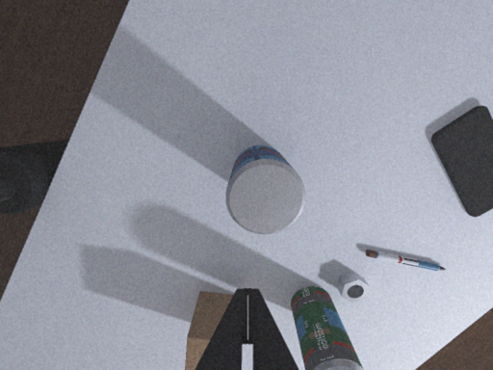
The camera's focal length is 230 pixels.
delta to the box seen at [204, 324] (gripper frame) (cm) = left by 6.0, then down by 20.8, then forward by 14.9
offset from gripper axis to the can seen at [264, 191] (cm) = right by 1.4, then up by 0.4
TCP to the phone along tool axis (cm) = 21.4
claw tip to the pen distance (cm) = 34.1
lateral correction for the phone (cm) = right by 28.8
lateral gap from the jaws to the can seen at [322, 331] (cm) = right by 9.3
